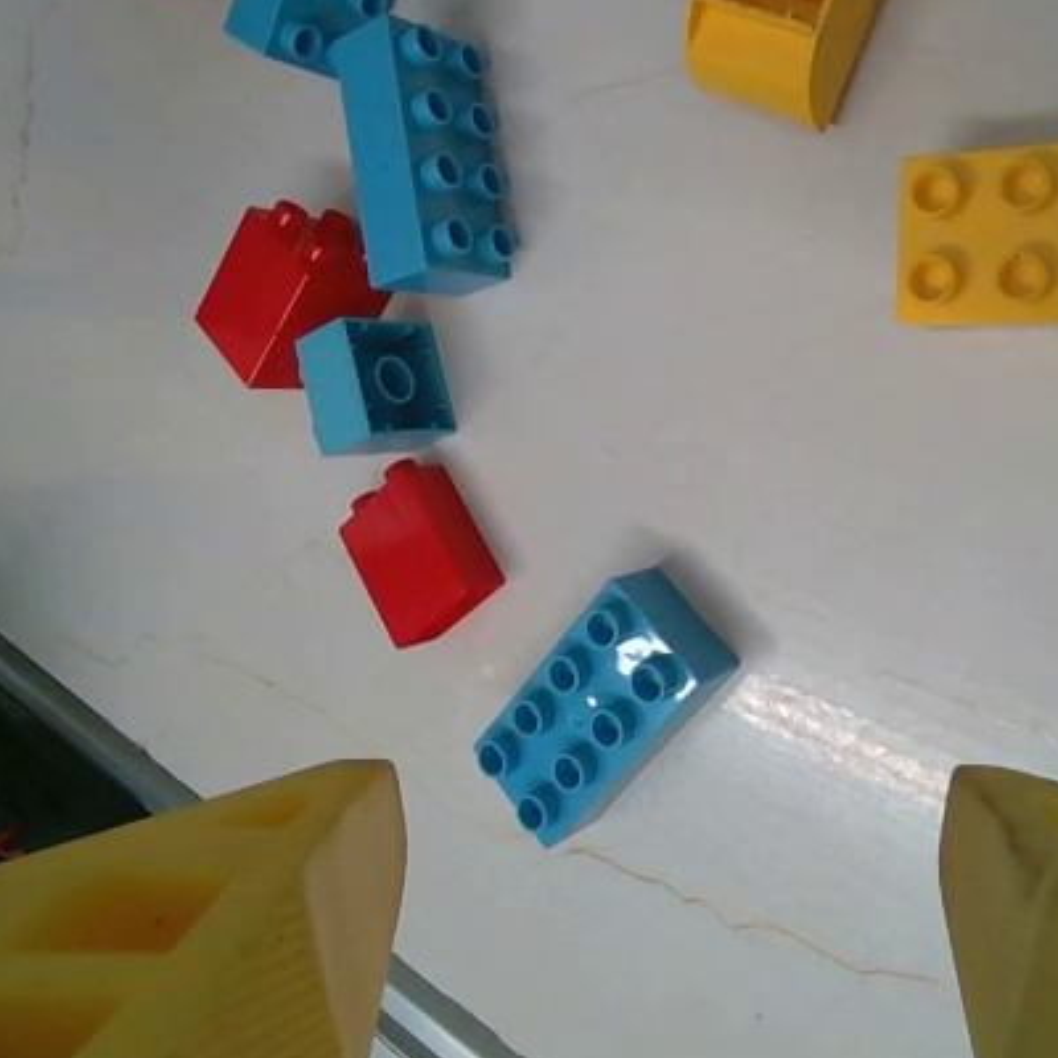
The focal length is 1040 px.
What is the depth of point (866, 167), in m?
0.22
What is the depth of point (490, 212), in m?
0.27
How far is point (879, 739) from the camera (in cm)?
22.2
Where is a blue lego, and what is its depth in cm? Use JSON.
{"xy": [607, 704], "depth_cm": 23.6}
